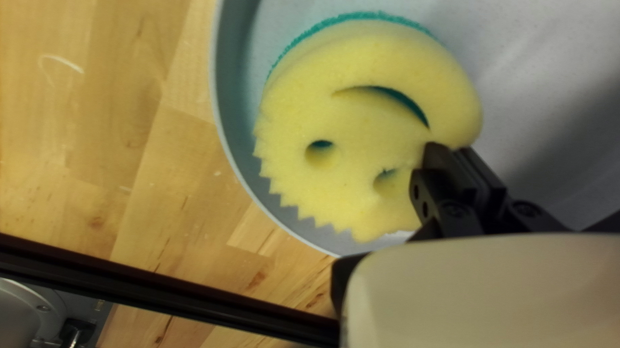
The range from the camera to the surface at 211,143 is 0.193 m.
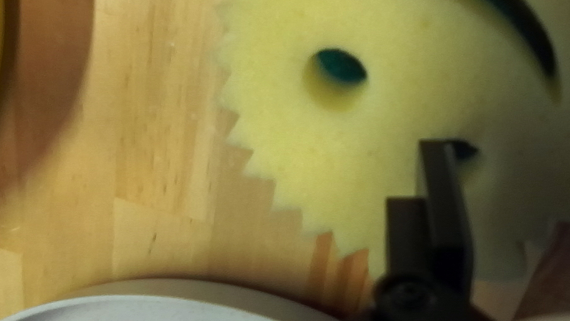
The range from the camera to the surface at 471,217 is 0.156 m.
